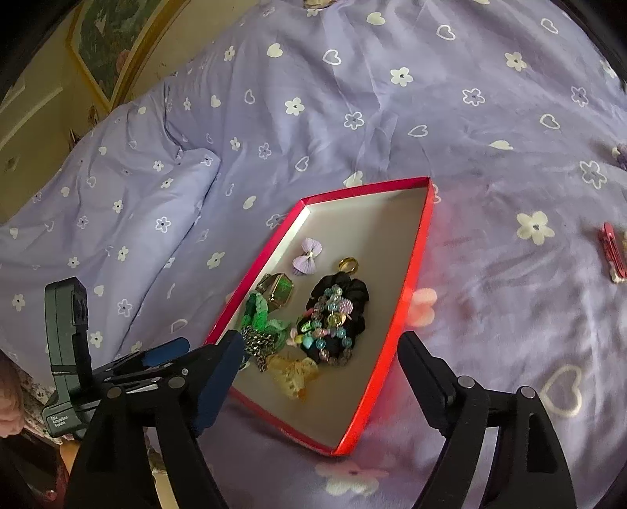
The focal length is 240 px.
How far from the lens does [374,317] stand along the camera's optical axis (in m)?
0.202

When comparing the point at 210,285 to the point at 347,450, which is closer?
the point at 347,450

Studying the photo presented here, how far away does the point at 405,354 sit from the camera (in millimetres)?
97

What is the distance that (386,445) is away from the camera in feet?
0.404

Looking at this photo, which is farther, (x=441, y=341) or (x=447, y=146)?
(x=447, y=146)

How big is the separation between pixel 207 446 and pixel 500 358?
0.252m

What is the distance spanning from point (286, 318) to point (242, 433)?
13.2cm

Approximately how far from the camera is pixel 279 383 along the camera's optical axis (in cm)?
17.9

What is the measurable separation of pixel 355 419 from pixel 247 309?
0.596ft

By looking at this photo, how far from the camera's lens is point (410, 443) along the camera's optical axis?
11.6cm

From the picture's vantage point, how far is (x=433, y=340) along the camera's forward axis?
15.9cm

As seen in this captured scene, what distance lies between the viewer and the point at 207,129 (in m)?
0.597

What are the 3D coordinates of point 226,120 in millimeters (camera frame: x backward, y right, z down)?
(-543, -255, -414)

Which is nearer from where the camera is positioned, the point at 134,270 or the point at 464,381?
the point at 464,381

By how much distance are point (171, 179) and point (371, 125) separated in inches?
22.78

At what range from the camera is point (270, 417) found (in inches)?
6.26

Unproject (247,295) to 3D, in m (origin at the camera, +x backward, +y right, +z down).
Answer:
(-0.307, -0.093, 0.036)
